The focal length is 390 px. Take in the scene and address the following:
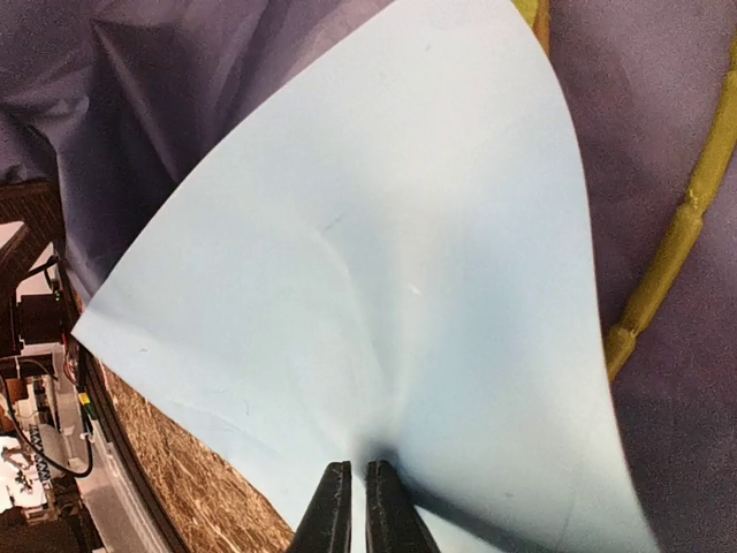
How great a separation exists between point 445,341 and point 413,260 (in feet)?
0.064

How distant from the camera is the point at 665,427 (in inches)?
2.29

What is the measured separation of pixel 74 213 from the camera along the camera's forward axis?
11.4 centimetres

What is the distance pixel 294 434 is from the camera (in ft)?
0.376

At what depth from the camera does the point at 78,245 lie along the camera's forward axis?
117 mm

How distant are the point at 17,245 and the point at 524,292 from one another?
154mm

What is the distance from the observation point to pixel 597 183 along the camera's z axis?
2.62 inches

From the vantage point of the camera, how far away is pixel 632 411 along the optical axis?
0.063 m

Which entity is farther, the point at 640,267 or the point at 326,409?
the point at 326,409

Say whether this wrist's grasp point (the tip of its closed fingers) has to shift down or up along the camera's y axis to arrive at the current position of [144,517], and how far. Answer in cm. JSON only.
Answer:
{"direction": "down", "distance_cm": 16.3}

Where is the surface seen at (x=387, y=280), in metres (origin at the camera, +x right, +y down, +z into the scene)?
(0.007, 0.001, 0.092)

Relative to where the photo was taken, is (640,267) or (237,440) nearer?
(640,267)

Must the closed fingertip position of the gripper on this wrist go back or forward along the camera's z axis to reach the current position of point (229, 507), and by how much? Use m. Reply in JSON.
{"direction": "forward", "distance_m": 0.071}

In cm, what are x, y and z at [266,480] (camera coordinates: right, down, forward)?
(-3.5, 7.7, 13.4)

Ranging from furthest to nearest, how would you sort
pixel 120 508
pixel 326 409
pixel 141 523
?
pixel 120 508, pixel 141 523, pixel 326 409

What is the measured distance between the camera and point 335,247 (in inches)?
4.02

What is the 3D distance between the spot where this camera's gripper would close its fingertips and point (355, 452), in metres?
0.008

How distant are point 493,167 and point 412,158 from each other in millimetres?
20

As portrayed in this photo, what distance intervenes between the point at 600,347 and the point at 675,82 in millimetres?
56

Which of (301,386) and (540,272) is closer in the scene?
(540,272)

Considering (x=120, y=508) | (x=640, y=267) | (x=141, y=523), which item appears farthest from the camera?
(x=120, y=508)

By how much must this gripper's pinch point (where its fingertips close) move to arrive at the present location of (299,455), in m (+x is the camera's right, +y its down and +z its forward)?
(-0.019, 0.004, 0.022)

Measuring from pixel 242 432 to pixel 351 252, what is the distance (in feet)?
0.264

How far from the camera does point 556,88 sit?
0.070m

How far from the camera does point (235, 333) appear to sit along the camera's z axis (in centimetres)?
12.1

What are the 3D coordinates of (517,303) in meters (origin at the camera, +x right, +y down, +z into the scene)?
(0.032, 0.005, 0.074)

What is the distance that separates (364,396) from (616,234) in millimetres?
69
